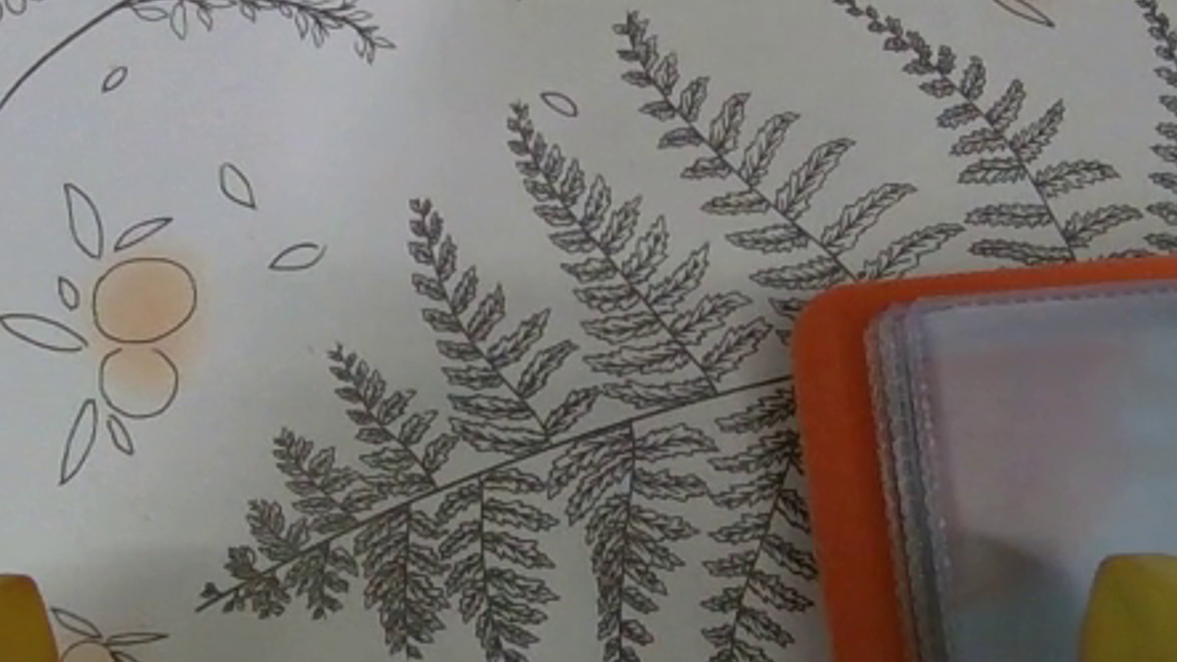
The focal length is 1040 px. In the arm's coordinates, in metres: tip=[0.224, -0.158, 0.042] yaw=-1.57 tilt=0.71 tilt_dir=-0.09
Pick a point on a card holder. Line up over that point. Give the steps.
Card holder: pixel (856, 506)
Going straight down, the gripper lands at: (544, 592)
Error right in the picture ≈ 0.035 m
Error up in the picture ≈ 0.010 m
Picture right, in the arm's axes = (cos(yaw), sin(yaw)) = (cos(-1.57), sin(-1.57)) = (0.001, -1.000)
Picture up, in the arm's axes = (-sin(yaw), cos(yaw)) = (1.000, 0.001)
Move = error right × picture right + error up × picture up = 0.035 × (0.001, -1.000) + 0.010 × (1.000, 0.001) = (0.010, -0.035) m
New position = tip + move = (0.224, -0.158) + (0.010, -0.035) = (0.234, -0.193) m
Length of the move = √(0.010² + (-0.035)²) = 0.036 m
Lined up already (within 0.02 m)? 0.036 ≥ 0.02, so no
